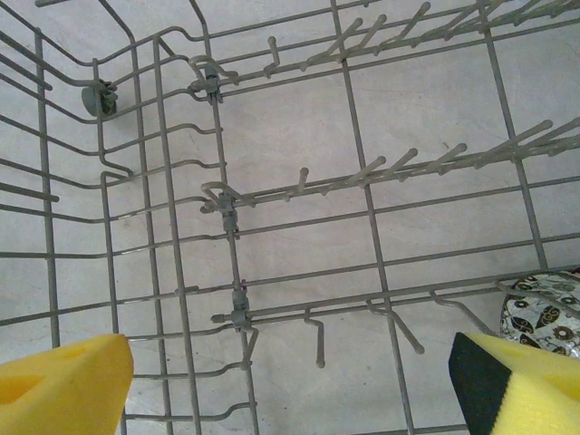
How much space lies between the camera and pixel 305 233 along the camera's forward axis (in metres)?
0.306

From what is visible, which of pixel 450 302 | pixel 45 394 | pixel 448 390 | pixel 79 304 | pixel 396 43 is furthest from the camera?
pixel 79 304

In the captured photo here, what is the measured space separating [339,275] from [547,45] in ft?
0.859

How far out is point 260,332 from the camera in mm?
300

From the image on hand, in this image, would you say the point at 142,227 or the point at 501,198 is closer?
the point at 501,198

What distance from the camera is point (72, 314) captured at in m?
0.323

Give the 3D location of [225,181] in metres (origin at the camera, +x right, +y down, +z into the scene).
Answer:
(-0.052, -0.032, 0.306)

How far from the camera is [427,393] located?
27.5 cm

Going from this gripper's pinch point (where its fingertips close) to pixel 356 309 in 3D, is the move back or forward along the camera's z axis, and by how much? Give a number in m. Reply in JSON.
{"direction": "forward", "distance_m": 0.195}

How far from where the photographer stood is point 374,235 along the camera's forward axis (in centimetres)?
29.7

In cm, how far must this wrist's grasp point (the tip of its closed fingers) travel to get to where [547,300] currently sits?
19.6

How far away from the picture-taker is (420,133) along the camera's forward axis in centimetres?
30.3

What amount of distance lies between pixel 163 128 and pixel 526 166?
0.945ft

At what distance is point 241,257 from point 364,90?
18.4 cm

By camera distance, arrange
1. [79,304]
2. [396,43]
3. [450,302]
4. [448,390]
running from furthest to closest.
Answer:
1. [79,304]
2. [396,43]
3. [448,390]
4. [450,302]

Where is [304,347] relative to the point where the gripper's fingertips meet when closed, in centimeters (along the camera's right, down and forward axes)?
(1.4, 7.1, 20.0)

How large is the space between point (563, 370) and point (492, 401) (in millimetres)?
15

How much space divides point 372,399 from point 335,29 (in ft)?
1.045

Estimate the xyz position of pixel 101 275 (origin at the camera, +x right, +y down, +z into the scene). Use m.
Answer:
(-0.168, 0.051, 0.324)

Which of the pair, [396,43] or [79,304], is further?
[79,304]

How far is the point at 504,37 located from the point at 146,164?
32.6 cm

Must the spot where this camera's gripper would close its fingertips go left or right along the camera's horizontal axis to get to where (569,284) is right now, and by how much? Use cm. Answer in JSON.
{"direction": "right", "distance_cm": 16.1}

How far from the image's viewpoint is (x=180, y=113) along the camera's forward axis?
0.337 m

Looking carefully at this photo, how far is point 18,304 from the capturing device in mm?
332

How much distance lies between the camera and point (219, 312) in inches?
12.04

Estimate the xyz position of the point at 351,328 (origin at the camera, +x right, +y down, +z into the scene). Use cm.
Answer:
(5.3, 8.9, 29.0)
